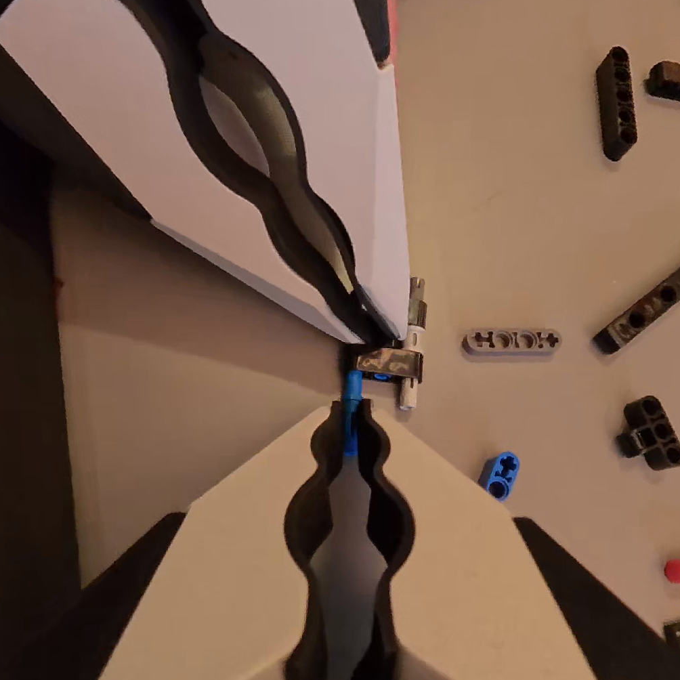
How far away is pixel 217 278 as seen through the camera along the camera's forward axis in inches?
6.49

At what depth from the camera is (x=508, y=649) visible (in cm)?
6.3

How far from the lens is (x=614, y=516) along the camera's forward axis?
0.513ft

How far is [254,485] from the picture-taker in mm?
97

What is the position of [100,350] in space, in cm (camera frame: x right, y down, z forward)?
(-6.4, 0.5, 15.0)

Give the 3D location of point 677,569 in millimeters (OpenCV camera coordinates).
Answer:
(100, 68, 147)

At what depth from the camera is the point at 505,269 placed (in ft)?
0.60

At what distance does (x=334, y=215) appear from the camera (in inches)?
5.38

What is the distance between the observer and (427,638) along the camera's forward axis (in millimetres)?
65

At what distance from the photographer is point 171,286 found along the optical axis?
16.2cm

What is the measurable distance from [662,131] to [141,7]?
0.18 meters

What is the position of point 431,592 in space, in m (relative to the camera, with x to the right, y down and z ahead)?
(0.013, 0.037, 0.072)

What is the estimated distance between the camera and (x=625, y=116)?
0.685ft
